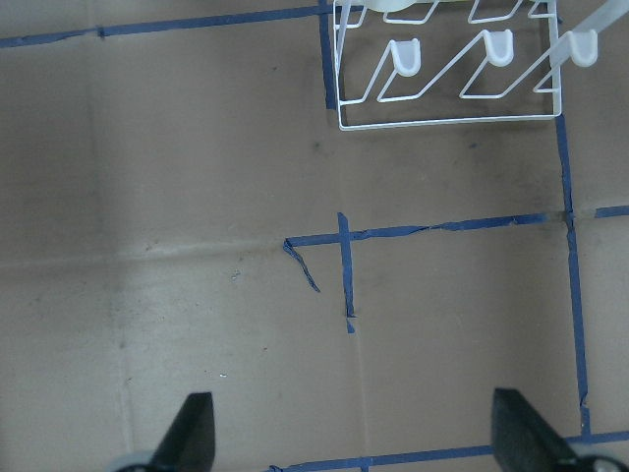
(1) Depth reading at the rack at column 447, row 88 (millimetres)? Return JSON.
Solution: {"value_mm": 481}
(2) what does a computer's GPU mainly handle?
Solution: Graphics and parallel computation.
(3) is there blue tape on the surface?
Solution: Yes, several strips.
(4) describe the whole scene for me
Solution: The camera looks down at a worn, brownish-grey surface with strips of blue tape forming rough rectangles. A white wire rack with slanted, capped prongs is partly visible at the top. Two dark, blurry gripper fingers poke in at the bottom.
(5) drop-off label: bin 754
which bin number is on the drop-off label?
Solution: Bin 754
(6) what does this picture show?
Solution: A white wire rack sits at the top of a brownish-grey surface marked with blue tape, with dark gripper fingers at the bottom edge.
